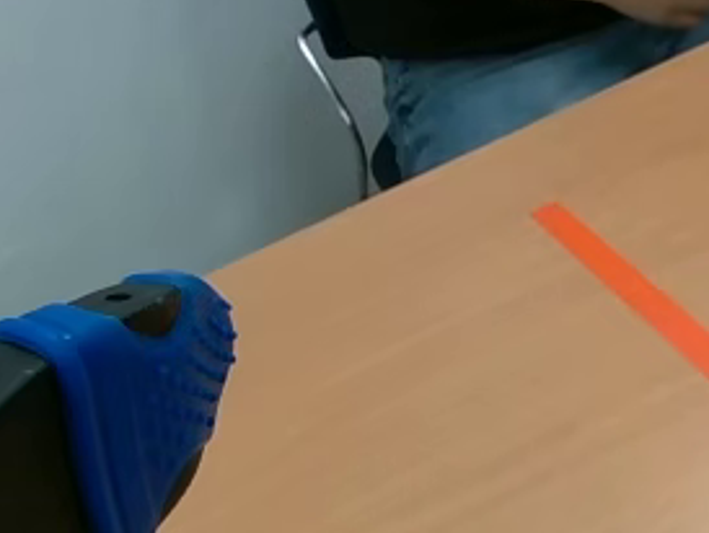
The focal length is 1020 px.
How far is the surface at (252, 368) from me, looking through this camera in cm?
56.9
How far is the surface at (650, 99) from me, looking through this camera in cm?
66.8
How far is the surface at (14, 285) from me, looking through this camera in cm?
99.2
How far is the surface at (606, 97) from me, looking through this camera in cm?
68.7
